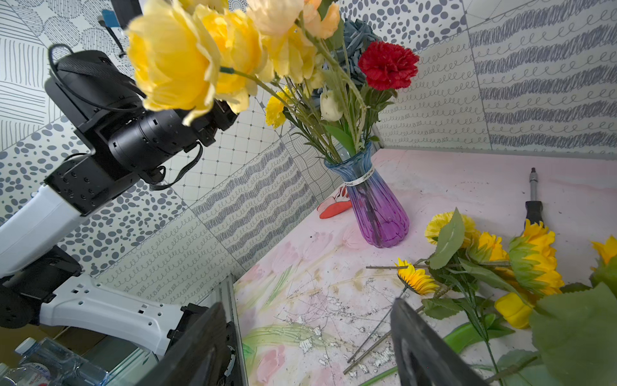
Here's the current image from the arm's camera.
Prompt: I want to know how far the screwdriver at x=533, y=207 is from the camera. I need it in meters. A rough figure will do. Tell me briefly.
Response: The distance between the lens and the screwdriver at x=533, y=207 is 0.35 meters.

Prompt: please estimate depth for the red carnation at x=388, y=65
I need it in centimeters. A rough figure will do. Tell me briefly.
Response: Relative to the camera, the red carnation at x=388, y=65 sits at a depth of 26 centimeters.

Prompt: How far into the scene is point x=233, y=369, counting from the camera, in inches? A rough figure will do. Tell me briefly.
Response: Point x=233, y=369 sits 17 inches from the camera.

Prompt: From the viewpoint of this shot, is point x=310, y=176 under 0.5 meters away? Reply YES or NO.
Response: NO

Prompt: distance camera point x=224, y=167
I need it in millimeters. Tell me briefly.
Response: The estimated depth of point x=224, y=167 from the camera is 679 millimeters.

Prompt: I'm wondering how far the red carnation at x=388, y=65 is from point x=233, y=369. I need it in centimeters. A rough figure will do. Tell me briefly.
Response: The vector from point x=233, y=369 to the red carnation at x=388, y=65 has a length of 58 centimeters.

